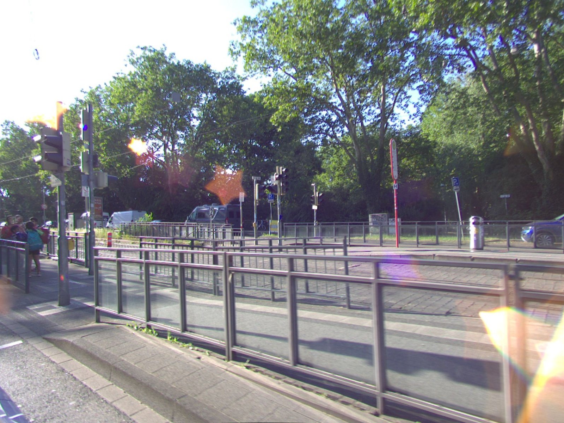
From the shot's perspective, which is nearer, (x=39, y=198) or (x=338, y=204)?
(x=338, y=204)

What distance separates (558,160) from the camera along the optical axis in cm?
2096

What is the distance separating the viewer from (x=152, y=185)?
147 ft

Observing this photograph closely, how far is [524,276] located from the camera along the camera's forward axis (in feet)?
28.2

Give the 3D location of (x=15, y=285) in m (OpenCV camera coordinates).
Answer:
(-6.12, 1.65, 7.80)

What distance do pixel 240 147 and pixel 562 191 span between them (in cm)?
3607

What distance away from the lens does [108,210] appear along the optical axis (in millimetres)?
49563

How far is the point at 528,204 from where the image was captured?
2269 centimetres

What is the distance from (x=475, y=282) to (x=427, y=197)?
20.8 metres

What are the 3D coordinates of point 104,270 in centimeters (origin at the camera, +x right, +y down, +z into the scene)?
(-554, 179, 1072)

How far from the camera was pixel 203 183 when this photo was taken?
41644 millimetres

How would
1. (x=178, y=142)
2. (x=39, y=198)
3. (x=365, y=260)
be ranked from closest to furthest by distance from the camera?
(x=365, y=260) < (x=178, y=142) < (x=39, y=198)

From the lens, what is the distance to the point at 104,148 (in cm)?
3609

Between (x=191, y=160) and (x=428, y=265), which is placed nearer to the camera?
(x=428, y=265)

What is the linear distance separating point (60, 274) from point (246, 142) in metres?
38.1

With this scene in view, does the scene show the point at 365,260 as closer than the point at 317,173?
Yes

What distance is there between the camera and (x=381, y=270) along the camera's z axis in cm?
993

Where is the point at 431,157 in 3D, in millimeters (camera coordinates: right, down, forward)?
(12477, -4372, 30064)

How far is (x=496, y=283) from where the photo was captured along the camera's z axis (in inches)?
310

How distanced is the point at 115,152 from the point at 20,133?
3394cm

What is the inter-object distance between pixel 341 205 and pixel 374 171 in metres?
4.52

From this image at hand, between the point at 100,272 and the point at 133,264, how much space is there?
2.06 metres

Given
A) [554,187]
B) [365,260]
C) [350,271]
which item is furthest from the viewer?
[554,187]
